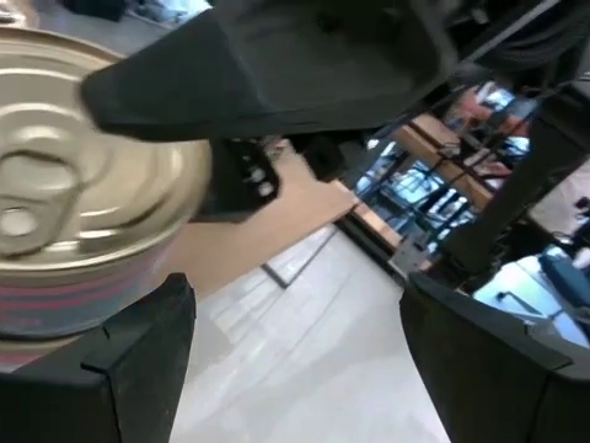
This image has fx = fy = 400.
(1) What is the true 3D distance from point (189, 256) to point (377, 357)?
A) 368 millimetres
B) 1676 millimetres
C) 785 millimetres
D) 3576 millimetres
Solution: A) 368 millimetres
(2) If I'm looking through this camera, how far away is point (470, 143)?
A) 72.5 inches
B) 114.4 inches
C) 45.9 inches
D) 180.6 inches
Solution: A) 72.5 inches
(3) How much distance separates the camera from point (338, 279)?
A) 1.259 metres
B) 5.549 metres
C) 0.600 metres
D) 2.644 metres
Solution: C) 0.600 metres
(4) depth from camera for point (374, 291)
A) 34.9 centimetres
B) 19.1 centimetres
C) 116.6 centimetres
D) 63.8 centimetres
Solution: D) 63.8 centimetres
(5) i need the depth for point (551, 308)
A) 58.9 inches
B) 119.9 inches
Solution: B) 119.9 inches
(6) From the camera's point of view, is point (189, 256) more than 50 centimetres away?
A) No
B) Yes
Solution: A) No
